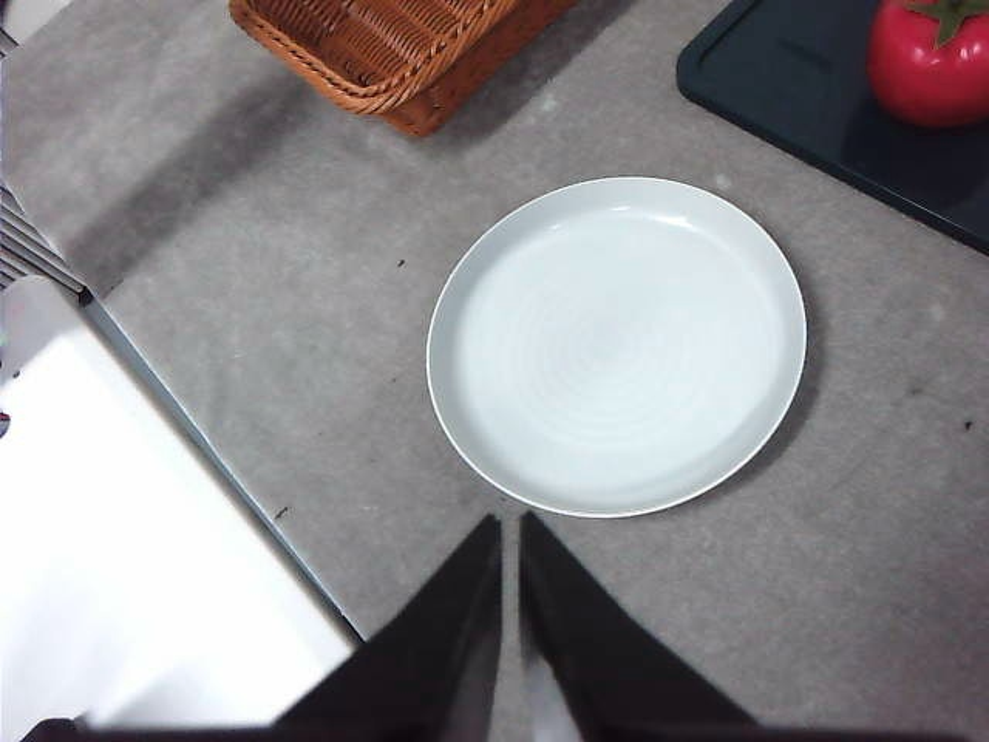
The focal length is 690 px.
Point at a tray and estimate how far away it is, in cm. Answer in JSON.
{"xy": [802, 76], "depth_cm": 39.1}
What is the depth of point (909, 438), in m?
0.305
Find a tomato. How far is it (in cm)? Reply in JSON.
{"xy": [931, 61], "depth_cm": 31.7}
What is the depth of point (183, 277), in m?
0.461
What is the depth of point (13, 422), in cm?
44.9
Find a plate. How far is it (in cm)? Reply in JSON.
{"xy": [618, 339], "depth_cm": 35.6}
